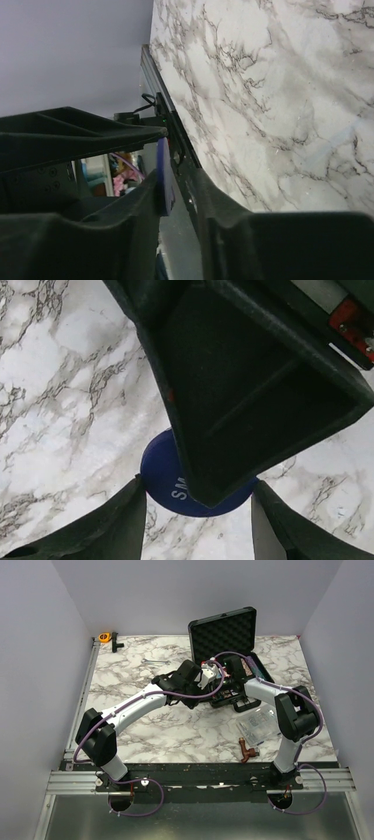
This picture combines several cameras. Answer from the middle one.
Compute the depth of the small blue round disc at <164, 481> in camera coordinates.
14.1 cm.

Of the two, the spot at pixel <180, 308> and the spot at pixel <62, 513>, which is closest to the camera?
The spot at pixel <180, 308>.

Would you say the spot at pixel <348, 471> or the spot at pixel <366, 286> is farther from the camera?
The spot at pixel <348, 471>.

